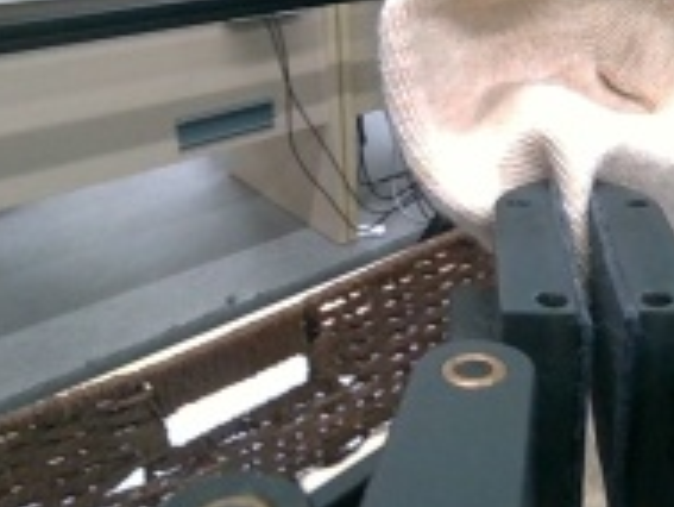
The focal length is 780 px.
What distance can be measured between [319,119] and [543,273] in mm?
1777

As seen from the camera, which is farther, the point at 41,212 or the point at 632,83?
the point at 41,212

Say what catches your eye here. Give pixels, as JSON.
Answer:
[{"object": "beige knit sock", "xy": [590, 80]}]

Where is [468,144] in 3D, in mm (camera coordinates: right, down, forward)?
(24, -20, 138)

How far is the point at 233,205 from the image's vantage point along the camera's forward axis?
224.5 centimetres

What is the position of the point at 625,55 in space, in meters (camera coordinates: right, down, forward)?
(0.059, -0.041, 0.149)

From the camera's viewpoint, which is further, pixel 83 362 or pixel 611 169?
pixel 83 362

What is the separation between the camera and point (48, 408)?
0.357 m

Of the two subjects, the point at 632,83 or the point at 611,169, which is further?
the point at 632,83

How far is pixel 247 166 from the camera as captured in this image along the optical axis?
7.523 ft

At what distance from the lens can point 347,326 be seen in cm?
43.2

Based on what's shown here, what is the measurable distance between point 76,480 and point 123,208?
77.38 inches

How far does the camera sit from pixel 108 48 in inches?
59.80

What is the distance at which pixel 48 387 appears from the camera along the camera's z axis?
1615mm

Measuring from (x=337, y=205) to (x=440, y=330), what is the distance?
1.497 metres

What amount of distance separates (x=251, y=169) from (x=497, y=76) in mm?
2154

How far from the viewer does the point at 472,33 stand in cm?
14.5

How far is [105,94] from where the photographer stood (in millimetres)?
1551
